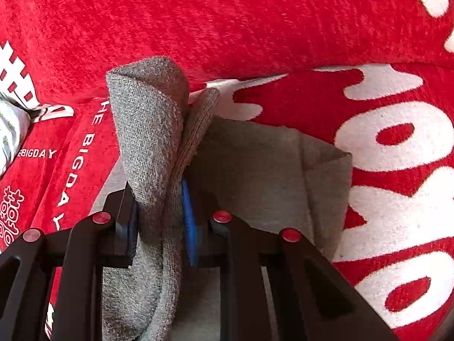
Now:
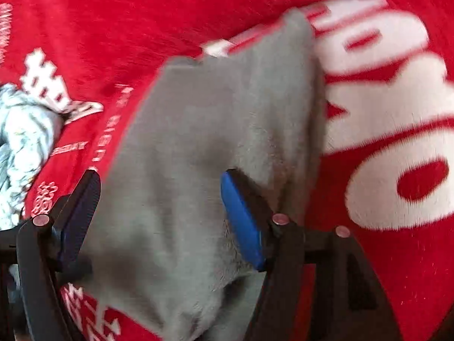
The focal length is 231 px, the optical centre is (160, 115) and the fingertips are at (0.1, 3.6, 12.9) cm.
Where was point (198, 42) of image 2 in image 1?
[205, 79]
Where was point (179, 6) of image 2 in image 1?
[191, 41]
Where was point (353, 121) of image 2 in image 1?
[367, 231]
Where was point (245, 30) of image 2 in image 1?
[265, 77]
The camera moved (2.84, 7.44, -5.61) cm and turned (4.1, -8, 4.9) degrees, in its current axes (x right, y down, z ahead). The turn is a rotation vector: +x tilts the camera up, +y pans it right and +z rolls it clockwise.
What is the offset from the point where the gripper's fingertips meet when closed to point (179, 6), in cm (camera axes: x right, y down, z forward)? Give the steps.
Same point in image 1: (191, 41)
Lens distortion: too large to triangulate
Depth by eye ≈ 25.6 cm
Right of the camera ≈ 2.3 cm
Down from the camera ≈ -13.1 cm
From the fingertips = (right, down, depth) - fingertips = (2.3, -13.1, 25.6) - (0.1, 3.6, 12.9) = (2.2, -16.7, 12.7) cm
Is that point where the fingertips would close? no
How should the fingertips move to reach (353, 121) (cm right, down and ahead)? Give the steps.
Same point in image 1: (367, 231)
Lens distortion: too large to triangulate
Depth by eye ≈ 12.6 cm
Right of the camera ≈ 14.2 cm
Down from the camera ≈ 0.5 cm
From the fingertips = (right, down, depth) - fingertips = (14.2, 0.5, 12.6) - (0.1, 3.6, 12.9) = (14.1, -3.1, -0.3) cm
Is that point where the fingertips would close? no
